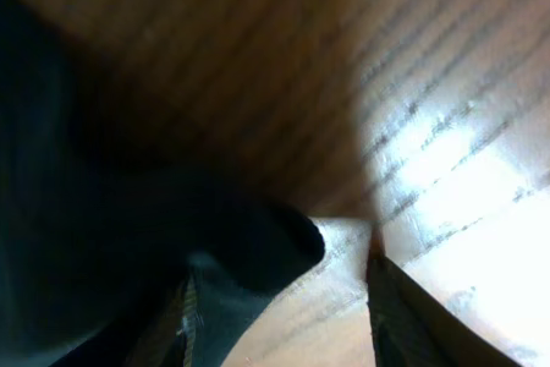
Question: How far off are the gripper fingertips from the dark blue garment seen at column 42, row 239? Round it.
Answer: approximately 2 inches

